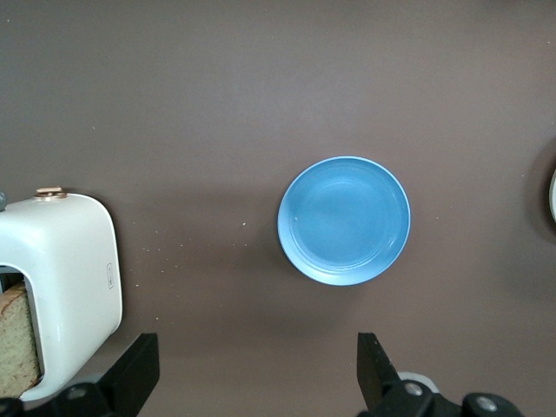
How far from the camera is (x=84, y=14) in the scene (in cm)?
45.5

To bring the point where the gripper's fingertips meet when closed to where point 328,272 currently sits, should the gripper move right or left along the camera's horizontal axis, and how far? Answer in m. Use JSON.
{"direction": "right", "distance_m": 0.085}

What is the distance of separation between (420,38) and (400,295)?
39.5 cm

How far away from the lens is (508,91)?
49.6 centimetres

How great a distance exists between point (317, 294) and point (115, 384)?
1.510ft

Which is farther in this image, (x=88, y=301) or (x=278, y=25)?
(x=278, y=25)

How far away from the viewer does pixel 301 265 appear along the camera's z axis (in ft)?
1.701

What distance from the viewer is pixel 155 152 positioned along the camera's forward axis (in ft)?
1.624

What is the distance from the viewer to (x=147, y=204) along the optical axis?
1.674 feet

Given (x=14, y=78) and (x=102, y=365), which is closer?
(x=14, y=78)

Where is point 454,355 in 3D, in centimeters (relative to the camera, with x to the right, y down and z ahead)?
(30.5, 25.2, 58.5)

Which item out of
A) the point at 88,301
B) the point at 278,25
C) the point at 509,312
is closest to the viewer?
the point at 88,301

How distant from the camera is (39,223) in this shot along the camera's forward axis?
0.369 meters

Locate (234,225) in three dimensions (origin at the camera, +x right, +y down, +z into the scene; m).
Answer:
(-0.073, 0.021, 0.523)

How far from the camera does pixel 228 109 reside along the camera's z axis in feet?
1.598

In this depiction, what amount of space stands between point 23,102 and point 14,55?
0.202ft

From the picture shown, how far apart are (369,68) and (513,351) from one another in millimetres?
544

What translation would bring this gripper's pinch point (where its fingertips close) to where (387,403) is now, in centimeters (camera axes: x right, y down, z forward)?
(4.1, -0.6, -6.7)

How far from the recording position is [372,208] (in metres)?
0.517

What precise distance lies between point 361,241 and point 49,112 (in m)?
0.498

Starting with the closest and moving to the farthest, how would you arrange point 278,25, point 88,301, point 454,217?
point 88,301, point 278,25, point 454,217

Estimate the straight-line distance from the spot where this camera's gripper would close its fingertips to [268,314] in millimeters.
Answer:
406

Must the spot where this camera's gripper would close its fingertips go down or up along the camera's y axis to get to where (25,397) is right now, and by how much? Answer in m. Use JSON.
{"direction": "down", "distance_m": 0.154}

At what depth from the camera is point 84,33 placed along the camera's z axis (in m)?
0.460

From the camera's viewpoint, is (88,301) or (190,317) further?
(190,317)

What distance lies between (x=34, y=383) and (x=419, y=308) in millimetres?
549

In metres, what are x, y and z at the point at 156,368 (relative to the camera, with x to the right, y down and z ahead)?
(-0.056, 0.070, 0.150)
